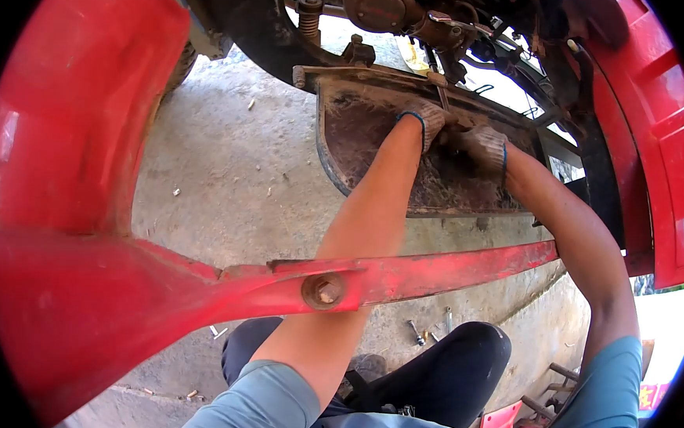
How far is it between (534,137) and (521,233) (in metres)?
0.54

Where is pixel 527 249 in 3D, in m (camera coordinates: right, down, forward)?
(0.192, 0.037, 0.193)

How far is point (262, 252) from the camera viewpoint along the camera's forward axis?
60.6cm

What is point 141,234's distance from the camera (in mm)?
524

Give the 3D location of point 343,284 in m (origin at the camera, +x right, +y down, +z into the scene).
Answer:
(0.001, 0.036, 0.122)

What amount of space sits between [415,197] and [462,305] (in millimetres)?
580

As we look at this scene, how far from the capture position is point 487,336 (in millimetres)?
318

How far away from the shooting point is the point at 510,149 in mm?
277

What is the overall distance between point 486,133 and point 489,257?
9.17 inches

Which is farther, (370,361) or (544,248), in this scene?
(370,361)

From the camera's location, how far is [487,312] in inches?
30.27

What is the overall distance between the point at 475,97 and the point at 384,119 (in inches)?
10.52

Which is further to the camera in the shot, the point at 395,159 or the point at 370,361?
the point at 370,361

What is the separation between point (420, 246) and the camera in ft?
2.38

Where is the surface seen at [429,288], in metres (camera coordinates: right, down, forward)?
(0.056, 0.048, 0.144)

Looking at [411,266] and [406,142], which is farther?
[406,142]

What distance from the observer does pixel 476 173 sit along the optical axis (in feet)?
1.18

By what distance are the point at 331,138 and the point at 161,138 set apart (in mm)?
599

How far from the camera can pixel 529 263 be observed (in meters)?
0.19

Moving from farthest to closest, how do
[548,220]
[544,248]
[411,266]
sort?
[548,220]
[544,248]
[411,266]

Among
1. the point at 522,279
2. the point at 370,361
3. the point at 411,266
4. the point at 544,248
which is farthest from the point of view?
the point at 522,279

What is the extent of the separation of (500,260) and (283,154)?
614 mm

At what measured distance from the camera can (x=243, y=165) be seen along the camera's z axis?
0.64 m
